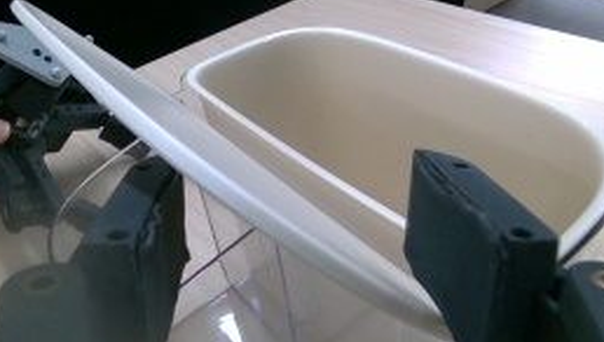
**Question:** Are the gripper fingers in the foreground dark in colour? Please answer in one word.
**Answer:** Yes

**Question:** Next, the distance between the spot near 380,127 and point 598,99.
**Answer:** 26.4 centimeters.

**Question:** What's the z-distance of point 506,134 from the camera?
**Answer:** 18.8 centimeters.

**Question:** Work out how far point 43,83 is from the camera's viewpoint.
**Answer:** 29.6 centimeters.

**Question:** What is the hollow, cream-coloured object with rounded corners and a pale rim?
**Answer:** It is an open container.

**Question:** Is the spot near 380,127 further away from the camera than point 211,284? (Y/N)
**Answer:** N.

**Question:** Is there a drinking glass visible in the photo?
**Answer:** No, there is no drinking glass visible in the photo.

